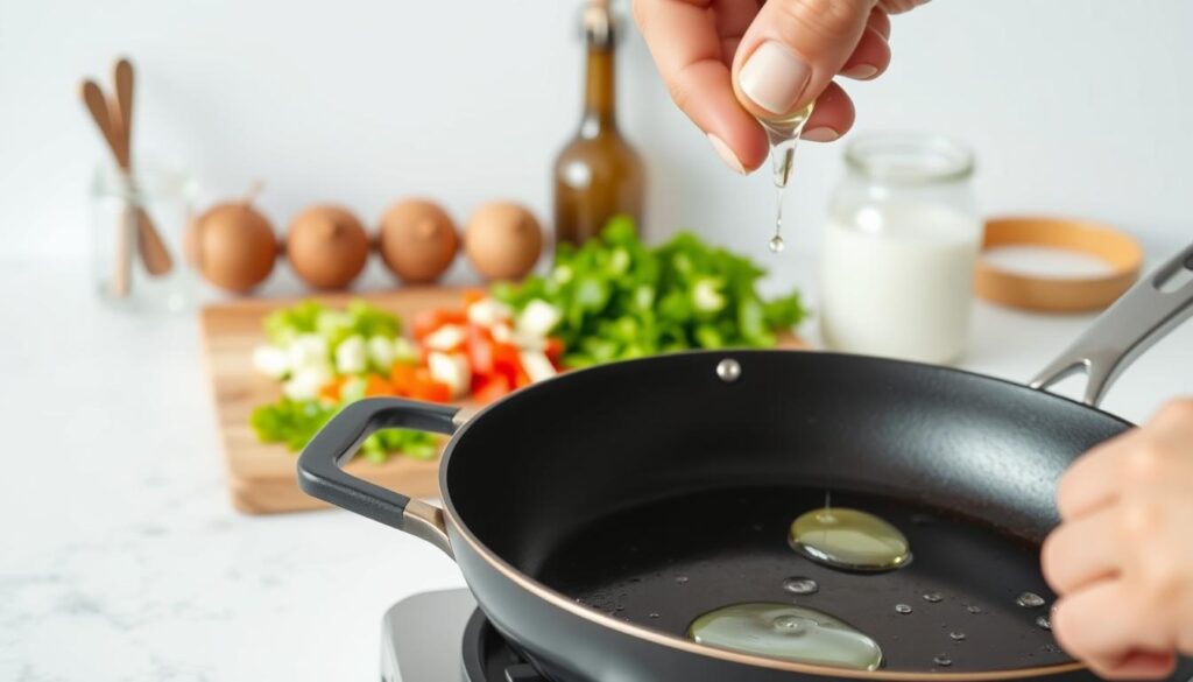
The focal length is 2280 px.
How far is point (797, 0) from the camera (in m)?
0.961
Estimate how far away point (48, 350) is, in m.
1.376
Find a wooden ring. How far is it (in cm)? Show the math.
Position in the image: (1057, 286)
Edge pixels: (978, 265), (1142, 262)
Size in pixels = √((1142 - 978)² + (265 - 262)²) = 164 px
Actual size ≈ 10.8 cm
Distance = focal length × actual size / size in pixels = 2280 × 10.8 / 164 = 150.1 cm
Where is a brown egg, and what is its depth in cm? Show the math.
Position in the image: (233, 246)
Edge pixels: (199, 216), (267, 276)
Size in pixels = √((267 - 199)² + (276 - 216)²) = 91 px
Actual size ≈ 5.7 cm
Distance = focal length × actual size / size in pixels = 2280 × 5.7 / 91 = 142.8 cm
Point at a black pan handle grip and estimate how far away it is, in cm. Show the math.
Position in the image: (362, 491)
Edge pixels: (329, 422), (450, 547)
Size in pixels = √((450 - 329)² + (547 - 422)²) = 174 px
Actual size ≈ 7.7 cm
Distance = focal length × actual size / size in pixels = 2280 × 7.7 / 174 = 100.9 cm
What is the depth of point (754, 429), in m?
1.161
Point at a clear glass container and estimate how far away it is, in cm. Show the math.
Position in the image: (901, 250)
Edge pixels: (891, 354), (910, 133)
Size in pixels = √((910 - 891)² + (354 - 133)²) = 222 px
Actual size ≈ 13.4 cm
Distance = focal length × actual size / size in pixels = 2280 × 13.4 / 222 = 137.6 cm
